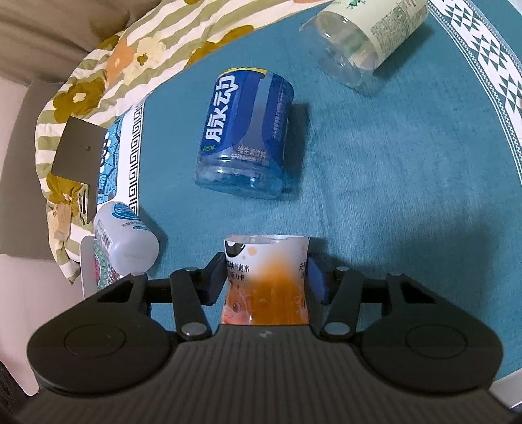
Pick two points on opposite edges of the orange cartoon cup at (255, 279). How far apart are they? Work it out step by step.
True size ≈ 4.1 cm
Opposite edges: (228, 279), (304, 280)
Size in pixels = √((304 - 228)² + (280 - 279)²) = 76 px
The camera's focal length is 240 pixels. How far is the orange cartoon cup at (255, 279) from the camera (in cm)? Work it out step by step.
Distance from the camera = focal length · true size / size in pixels = 240 · 4.1 / 76 = 12.9 cm
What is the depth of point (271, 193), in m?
0.176
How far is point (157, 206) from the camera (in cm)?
26.5
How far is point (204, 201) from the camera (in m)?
0.231
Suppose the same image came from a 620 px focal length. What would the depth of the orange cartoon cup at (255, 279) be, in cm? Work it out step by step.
Distance from the camera = focal length · true size / size in pixels = 620 · 4.1 / 76 = 33.4 cm
